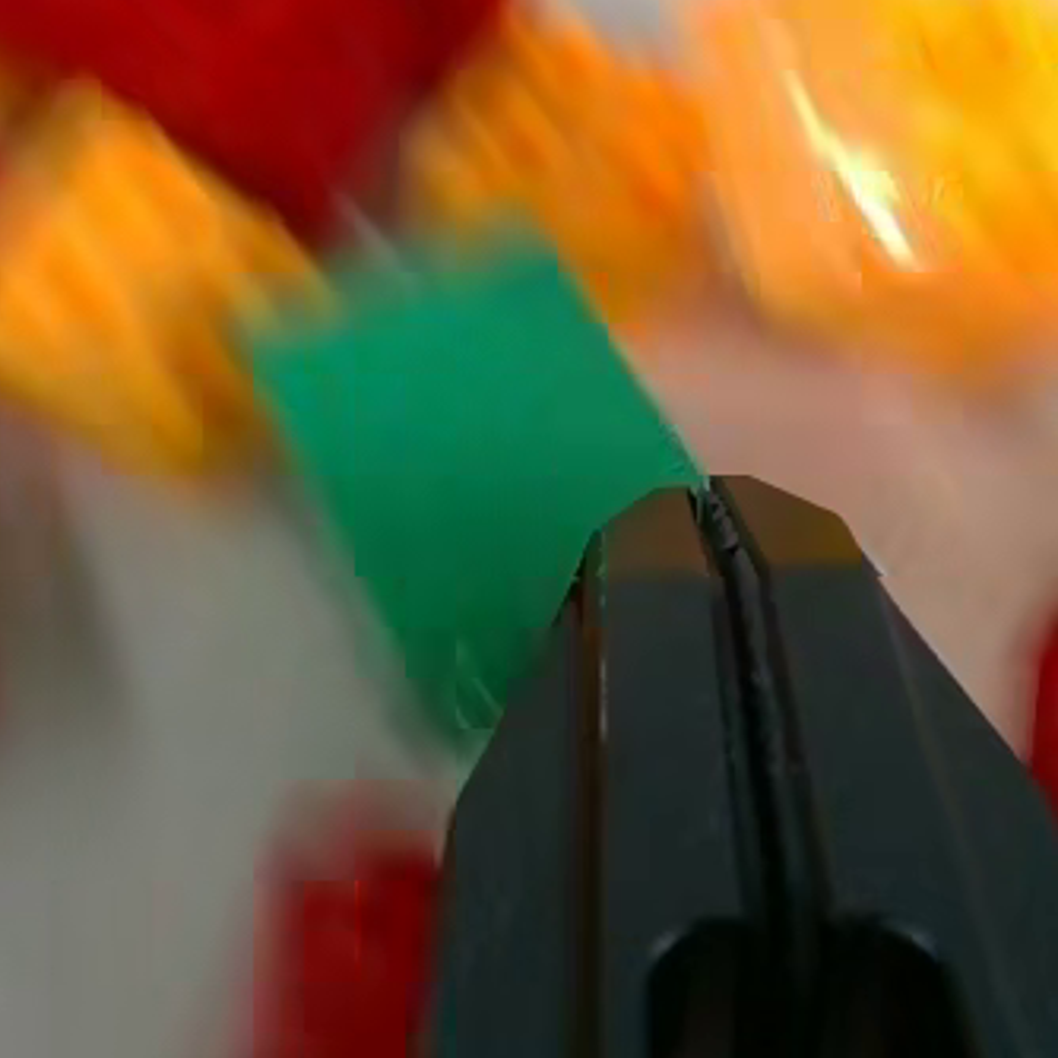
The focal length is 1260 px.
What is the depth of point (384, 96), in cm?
15.3
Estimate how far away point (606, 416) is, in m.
0.123
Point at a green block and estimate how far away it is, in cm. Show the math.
Pixel: (464, 422)
Endpoints: (345, 549), (628, 375)
Span in the image = √((628 - 345)² + (549 - 375)²) = 332 px
Actual span ≈ 3.3 cm
Distance from the camera = focal length · actual span / span in the image = 1260 · 3.3 / 332 = 12.5 cm
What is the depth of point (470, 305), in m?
0.128
